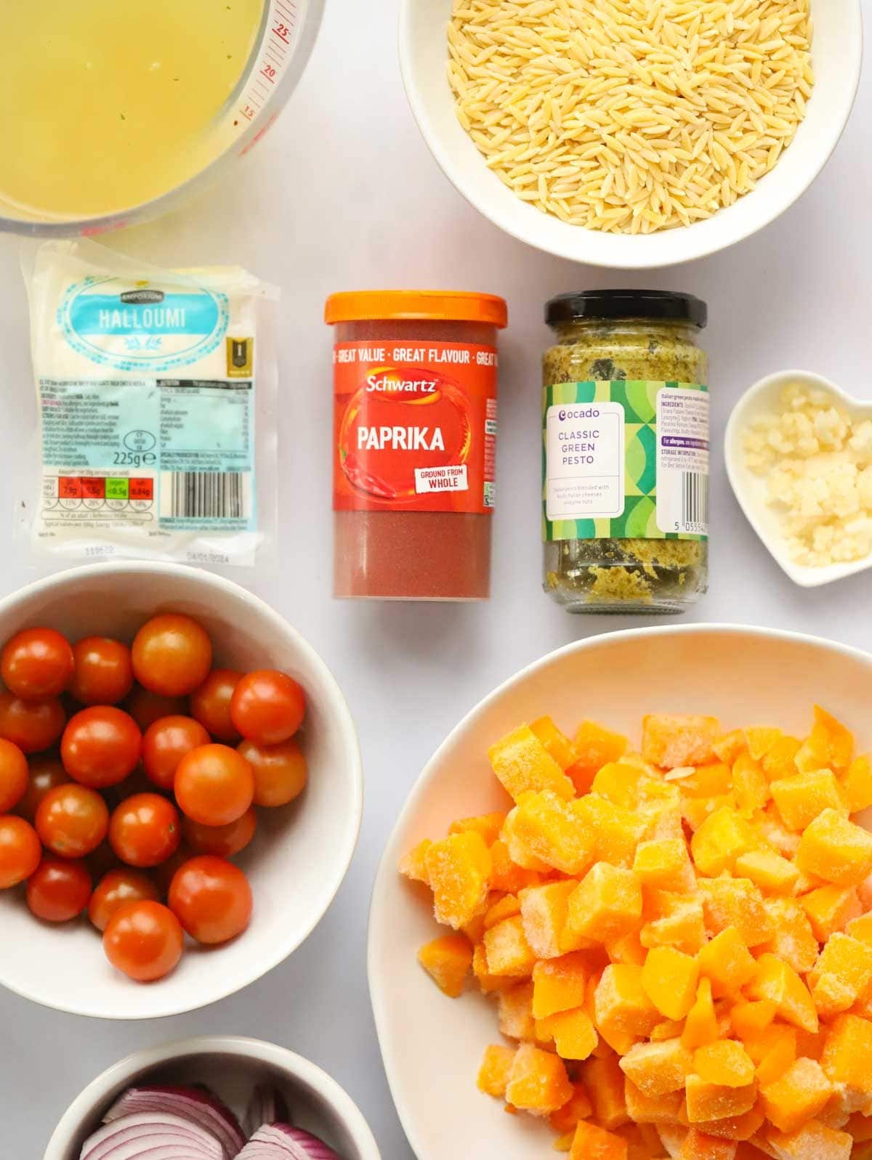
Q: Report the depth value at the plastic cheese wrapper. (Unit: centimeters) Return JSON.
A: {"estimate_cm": 74.4}
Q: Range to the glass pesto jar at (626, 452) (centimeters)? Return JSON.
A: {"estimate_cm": 71.1}
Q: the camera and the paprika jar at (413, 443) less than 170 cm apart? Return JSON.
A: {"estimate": true}
